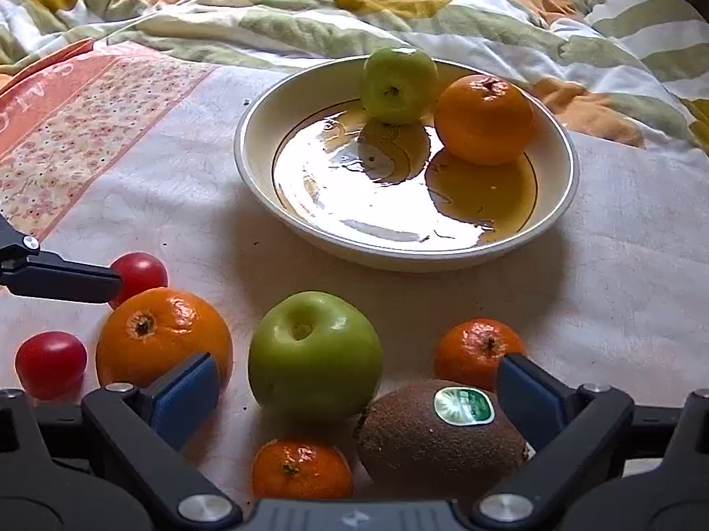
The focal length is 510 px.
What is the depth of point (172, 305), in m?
0.192
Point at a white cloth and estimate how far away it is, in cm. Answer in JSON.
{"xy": [655, 311], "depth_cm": 24.1}
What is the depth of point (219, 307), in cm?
24.4
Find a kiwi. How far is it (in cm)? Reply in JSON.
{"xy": [442, 434], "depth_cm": 15.9}
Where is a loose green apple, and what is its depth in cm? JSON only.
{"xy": [316, 356], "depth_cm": 17.6}
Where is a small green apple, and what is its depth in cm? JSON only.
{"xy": [398, 85], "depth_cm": 31.1}
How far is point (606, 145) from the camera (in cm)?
34.7
